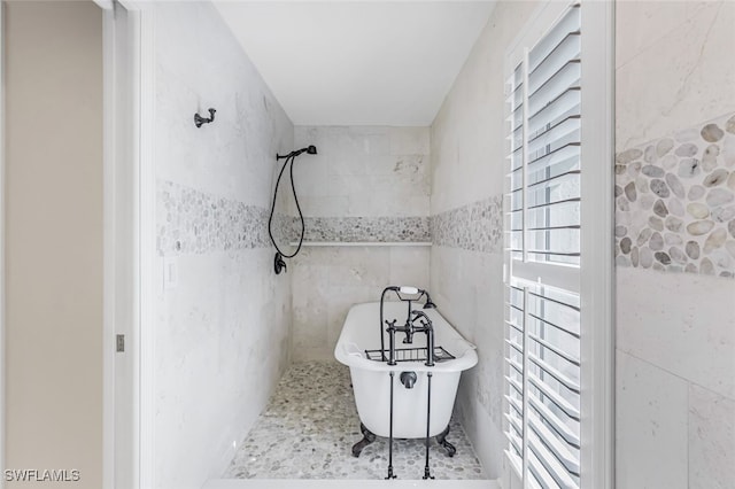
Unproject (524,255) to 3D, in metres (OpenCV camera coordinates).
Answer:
(0.58, 0.04, 1.38)

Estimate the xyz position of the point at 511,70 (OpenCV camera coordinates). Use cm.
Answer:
(59, -71, 153)

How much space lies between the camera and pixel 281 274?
332 cm

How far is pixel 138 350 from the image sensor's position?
124 cm

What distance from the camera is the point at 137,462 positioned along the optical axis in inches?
48.6

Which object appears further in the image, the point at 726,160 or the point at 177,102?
the point at 177,102

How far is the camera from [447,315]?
9.62 feet

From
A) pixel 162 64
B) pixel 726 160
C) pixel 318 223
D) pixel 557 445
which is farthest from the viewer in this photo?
pixel 318 223

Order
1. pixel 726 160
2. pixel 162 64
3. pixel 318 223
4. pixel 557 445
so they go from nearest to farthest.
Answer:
pixel 726 160 < pixel 557 445 < pixel 162 64 < pixel 318 223

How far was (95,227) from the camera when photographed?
1.40 meters

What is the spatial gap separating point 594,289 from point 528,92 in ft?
2.43

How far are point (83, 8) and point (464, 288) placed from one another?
230 centimetres

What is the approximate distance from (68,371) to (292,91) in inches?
89.8

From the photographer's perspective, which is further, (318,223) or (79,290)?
(318,223)

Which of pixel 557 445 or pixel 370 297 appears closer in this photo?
pixel 557 445

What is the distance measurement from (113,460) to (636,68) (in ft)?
6.04

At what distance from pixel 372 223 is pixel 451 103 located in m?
1.41

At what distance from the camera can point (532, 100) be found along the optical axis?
1323 mm

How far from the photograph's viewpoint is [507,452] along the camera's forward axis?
1.55m

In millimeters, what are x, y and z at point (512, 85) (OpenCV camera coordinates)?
(594, -650, 1531)

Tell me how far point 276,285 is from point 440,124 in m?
1.96

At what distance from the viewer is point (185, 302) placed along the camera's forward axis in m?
1.55

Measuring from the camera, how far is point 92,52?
1416 millimetres
